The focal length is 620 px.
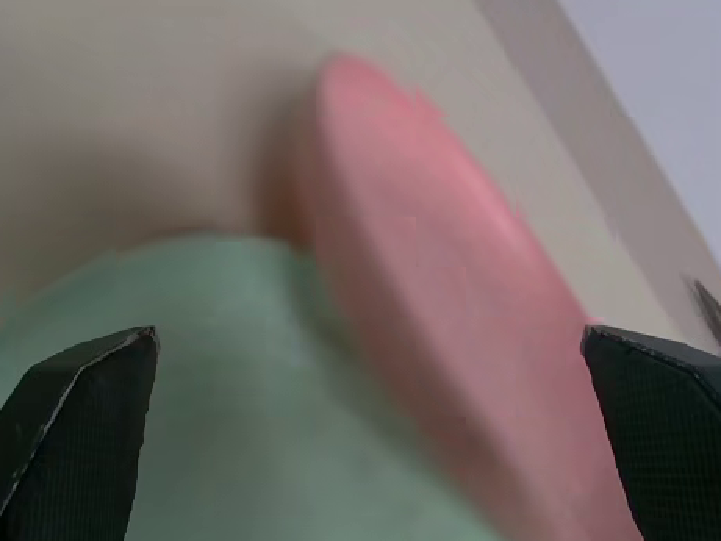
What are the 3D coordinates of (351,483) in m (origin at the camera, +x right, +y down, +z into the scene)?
(-0.003, 0.061, 0.174)

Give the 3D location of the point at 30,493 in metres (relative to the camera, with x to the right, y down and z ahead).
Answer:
(-0.033, 0.022, 0.058)

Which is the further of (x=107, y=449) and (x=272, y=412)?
(x=272, y=412)

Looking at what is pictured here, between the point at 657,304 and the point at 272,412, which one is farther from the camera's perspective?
the point at 657,304

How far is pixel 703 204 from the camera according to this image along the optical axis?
1.935ft

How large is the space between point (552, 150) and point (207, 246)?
324mm

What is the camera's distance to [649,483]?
0.276ft

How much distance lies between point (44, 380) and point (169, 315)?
8.4 cm

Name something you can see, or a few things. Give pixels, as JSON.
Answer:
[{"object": "green plate", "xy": [271, 465]}]

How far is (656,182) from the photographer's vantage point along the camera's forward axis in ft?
1.890

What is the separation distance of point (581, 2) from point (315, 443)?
0.537 meters

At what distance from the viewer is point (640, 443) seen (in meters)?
0.087

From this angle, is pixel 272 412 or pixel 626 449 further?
pixel 272 412

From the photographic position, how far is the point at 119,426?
0.266 feet

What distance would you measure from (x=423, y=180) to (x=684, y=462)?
19.3 cm

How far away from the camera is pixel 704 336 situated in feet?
1.631

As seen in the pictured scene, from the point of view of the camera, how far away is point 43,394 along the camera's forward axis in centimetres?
6.7

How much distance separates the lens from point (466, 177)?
0.945 ft
